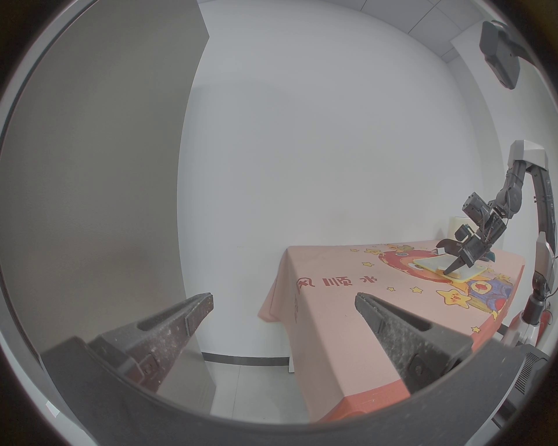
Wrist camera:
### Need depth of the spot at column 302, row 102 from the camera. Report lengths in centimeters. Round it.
Roughly 59 centimeters.

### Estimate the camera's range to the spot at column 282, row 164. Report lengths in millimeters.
Roughly 615 millimeters.

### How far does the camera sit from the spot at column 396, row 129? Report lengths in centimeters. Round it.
Roughly 62 centimeters.

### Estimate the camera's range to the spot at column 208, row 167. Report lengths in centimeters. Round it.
Roughly 60 centimeters.

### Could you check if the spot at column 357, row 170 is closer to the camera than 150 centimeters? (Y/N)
Y.

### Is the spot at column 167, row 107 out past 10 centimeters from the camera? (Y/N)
Y.

